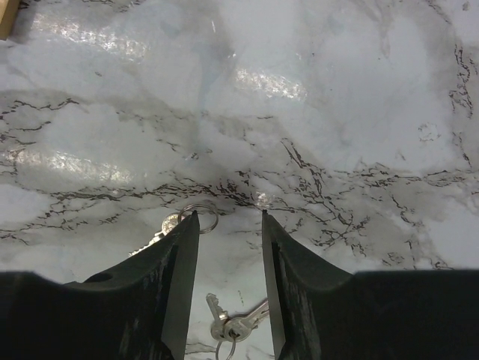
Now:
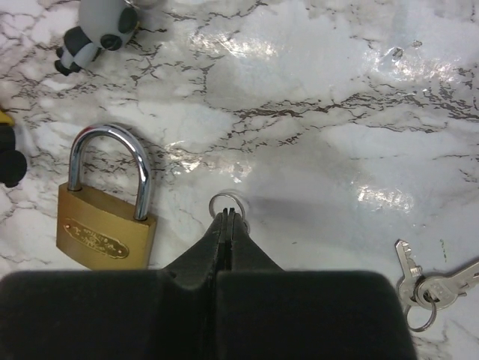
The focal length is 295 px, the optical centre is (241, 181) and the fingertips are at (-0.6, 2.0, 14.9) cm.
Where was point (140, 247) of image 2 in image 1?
out of view
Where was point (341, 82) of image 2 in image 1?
[152, 175]
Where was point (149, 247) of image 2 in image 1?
out of view
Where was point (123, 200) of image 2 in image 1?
out of view
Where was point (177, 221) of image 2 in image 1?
out of view
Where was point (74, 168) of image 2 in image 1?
out of view
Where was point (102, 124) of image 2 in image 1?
out of view
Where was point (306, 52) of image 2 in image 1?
[119, 148]
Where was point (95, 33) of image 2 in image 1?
out of view
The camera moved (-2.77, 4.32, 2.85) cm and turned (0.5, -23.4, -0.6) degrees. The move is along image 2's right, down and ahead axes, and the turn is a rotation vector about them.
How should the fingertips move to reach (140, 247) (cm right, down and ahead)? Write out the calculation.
Same point in image 1: out of view, so can't triangulate
Depth by eye ≈ 18.2 cm
Right of the camera = (x - centre x) · depth / focal length = (140 - 241) · 18.2 / 295 = -6.2 cm
Down from the camera = (y - centre y) · depth / focal length = (247 - 181) · 18.2 / 295 = 4.1 cm
From the fingertips = (right, down, depth) - fingertips = (-6.2, 4.1, 18.2) - (-0.6, 2.0, 14.9) = (-5.6, 2.1, 3.3) cm
Would closing now pinch that exact spot? no
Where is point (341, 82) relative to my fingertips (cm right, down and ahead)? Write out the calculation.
Same point in image 1: (152, 175)
Lens distortion: small
Without the rotation = (152, 175) rotated by (-0.5, 23.4, 0.6) degrees = (275, 178)
Parallax in y = 178 - 82 = 96 px
Pixels from centre = 178 - 181 = -3 px
Depth = (focal length · move down - pixels from centre · move ahead) / parallax = (295 · 4.32 - (-3) · 2.85) / 96 = (1274.4 - (-8.55)) / 96 = 1282.95 / 96 = 13.4 cm
Right of the camera = (x - centre x) · depth / focal length = (341 - 241) · 13.4 / 295 = 4.5 cm
Down from the camera = (y - centre y) · depth / focal length = (82 - 181) · 13.4 / 295 = -4.5 cm
From the fingertips = (right, down, depth) - fingertips = (4.5, -4.5, 13.4) - (-0.6, 2.0, 14.9) = (5.1, -6.5, -1.5) cm
Would closing now pinch that exact spot? no
